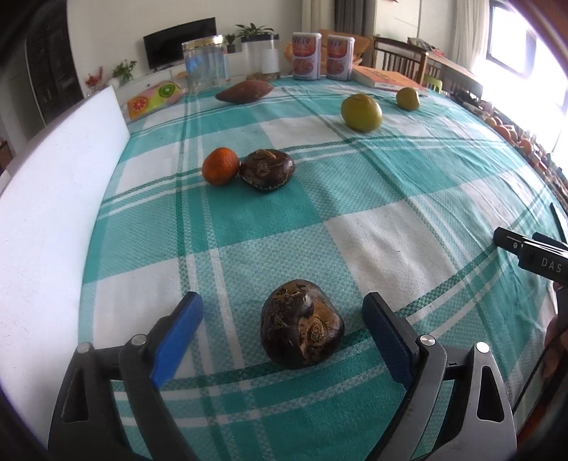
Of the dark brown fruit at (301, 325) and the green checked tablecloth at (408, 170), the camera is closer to the dark brown fruit.
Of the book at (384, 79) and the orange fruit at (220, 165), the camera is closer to the orange fruit.
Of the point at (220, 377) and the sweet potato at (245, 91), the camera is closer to the point at (220, 377).
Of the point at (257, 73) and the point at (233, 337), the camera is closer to the point at (233, 337).
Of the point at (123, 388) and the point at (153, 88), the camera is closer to the point at (123, 388).
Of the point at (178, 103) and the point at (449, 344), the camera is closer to the point at (449, 344).
